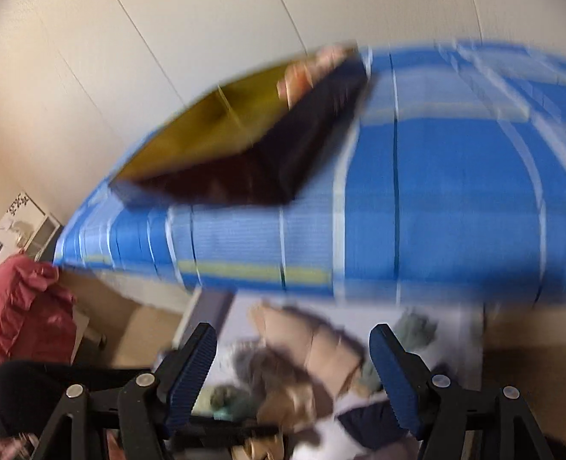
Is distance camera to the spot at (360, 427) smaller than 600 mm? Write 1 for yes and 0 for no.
1
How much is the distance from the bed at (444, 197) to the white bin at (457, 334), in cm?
25.3 cm
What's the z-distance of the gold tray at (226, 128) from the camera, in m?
0.395 m
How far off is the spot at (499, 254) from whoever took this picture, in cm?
11.7 cm
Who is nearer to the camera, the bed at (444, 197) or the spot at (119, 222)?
the bed at (444, 197)
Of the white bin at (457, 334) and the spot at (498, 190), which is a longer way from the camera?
the white bin at (457, 334)
